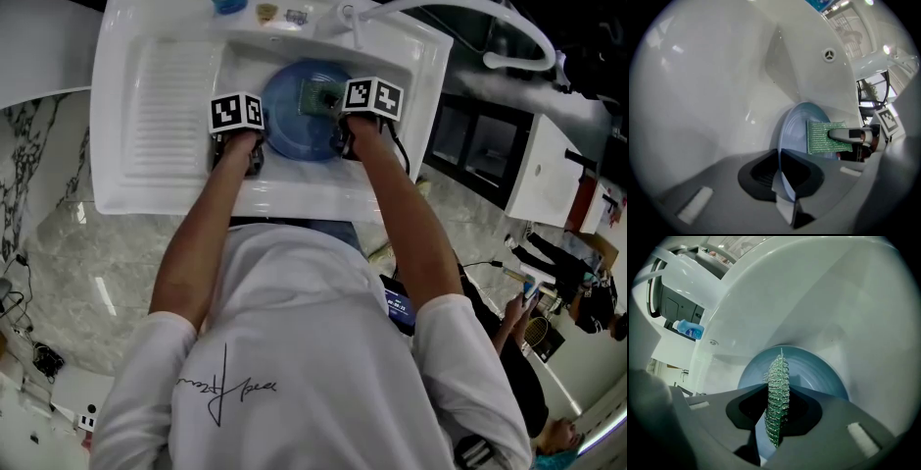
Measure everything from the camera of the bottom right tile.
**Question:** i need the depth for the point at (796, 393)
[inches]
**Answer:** approx. 2.7 in

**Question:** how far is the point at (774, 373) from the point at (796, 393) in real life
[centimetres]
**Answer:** approx. 3.6 cm

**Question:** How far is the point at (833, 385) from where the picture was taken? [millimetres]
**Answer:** approx. 74 mm

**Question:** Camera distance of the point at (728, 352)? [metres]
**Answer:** approx. 0.181 m

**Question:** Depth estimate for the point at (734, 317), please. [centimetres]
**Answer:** approx. 8.3 cm

